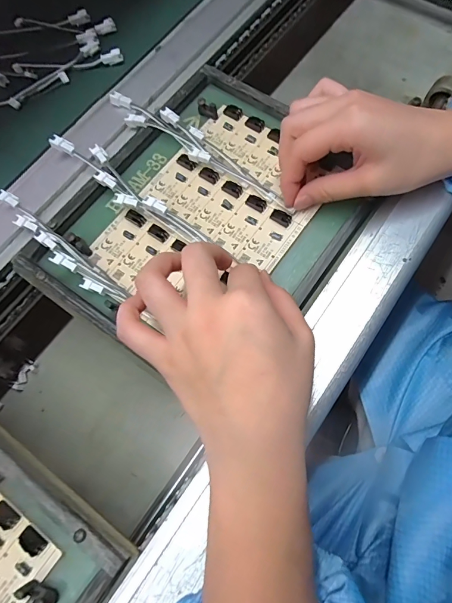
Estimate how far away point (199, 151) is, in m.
0.304
